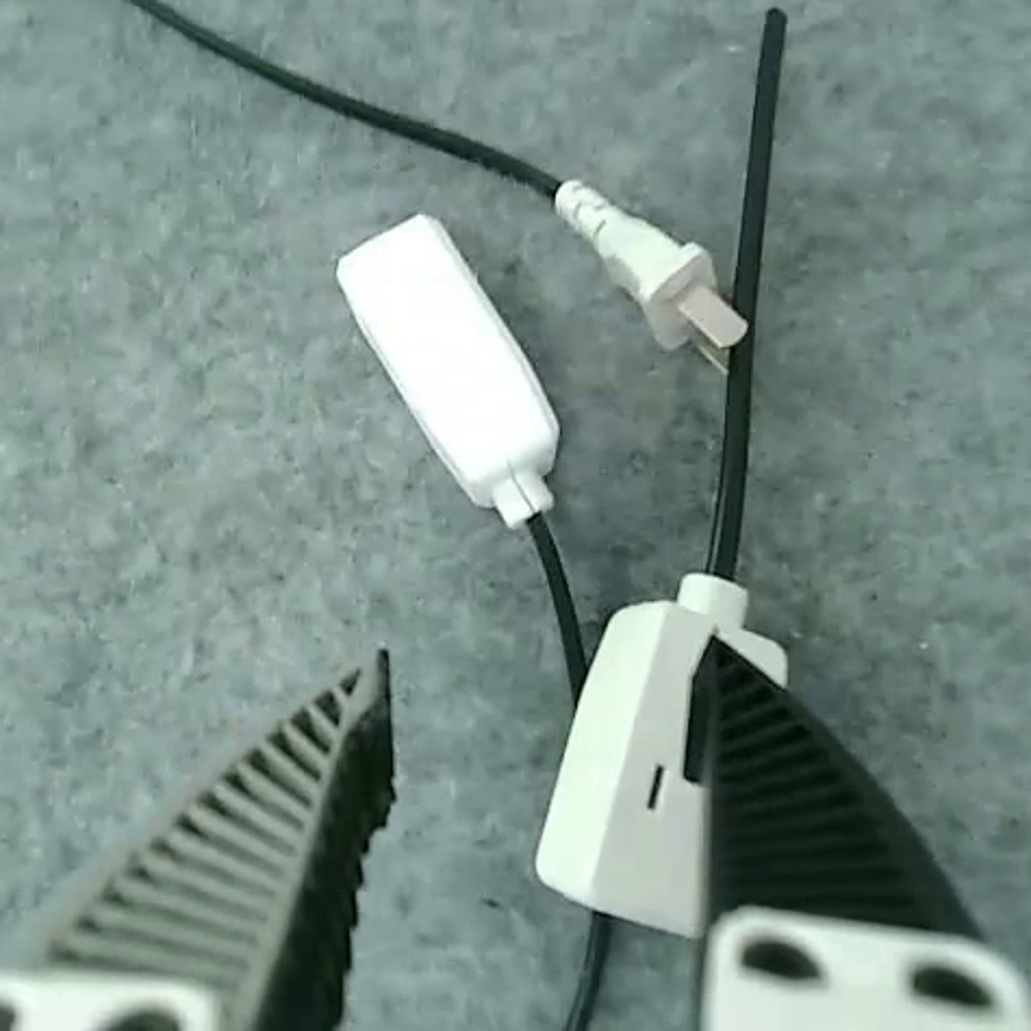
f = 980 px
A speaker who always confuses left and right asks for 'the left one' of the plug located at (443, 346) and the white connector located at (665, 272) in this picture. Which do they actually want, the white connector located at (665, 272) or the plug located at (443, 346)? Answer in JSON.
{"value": "the white connector"}
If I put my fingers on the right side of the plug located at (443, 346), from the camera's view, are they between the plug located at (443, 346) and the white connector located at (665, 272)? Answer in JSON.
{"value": "yes"}
